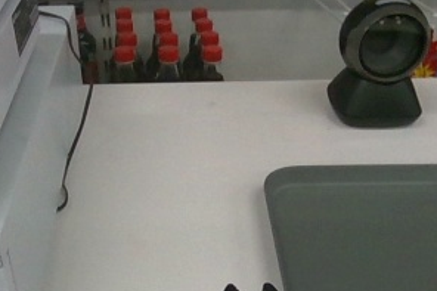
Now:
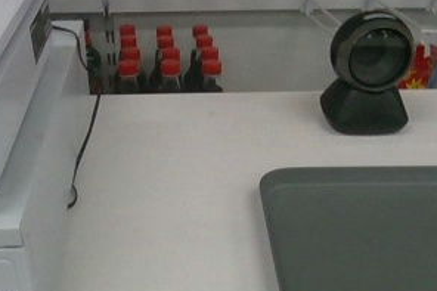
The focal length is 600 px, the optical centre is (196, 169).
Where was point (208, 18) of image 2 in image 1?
[208, 1]
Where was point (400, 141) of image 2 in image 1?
[413, 135]
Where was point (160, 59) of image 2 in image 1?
[157, 45]
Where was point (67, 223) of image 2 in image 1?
[55, 229]
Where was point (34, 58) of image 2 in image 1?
[18, 49]
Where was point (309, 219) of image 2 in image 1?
[317, 222]
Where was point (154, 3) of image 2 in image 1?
out of view
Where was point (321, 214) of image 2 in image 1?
[330, 217]
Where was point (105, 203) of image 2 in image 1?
[98, 204]
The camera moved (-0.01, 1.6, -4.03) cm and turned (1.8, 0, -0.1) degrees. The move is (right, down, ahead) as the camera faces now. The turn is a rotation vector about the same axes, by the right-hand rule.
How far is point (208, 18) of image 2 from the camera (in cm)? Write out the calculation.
In image 1: (208, 1)
Lens distortion: small
With the camera's turn undone = (208, 1) rotated by (-1.8, 0, 0.1) degrees = (208, 21)
Disparity in y = 21 - 18 = 3 px, too small to triangulate
Depth: about 118.8 cm
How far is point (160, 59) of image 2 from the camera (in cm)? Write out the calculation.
In image 1: (157, 45)
Lens distortion: small
With the camera's turn undone = (157, 45) rotated by (-1.8, 0, 0.1) degrees = (157, 64)
Disparity in y = 64 - 59 = 5 px, too small to triangulate
Depth: about 102.0 cm
